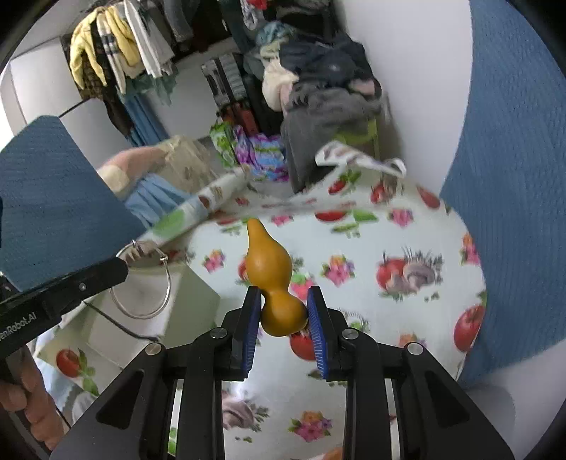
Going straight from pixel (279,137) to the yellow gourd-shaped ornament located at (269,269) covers 145.7 cm.
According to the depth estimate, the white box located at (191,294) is 28.9 cm from the camera.
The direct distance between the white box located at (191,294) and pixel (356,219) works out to 31.6 cm.
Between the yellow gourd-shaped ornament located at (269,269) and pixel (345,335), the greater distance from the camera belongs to the yellow gourd-shaped ornament located at (269,269).
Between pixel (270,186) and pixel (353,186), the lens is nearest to pixel (353,186).
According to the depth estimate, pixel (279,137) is 140.0 cm from the camera.
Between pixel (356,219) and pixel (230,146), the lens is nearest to pixel (356,219).
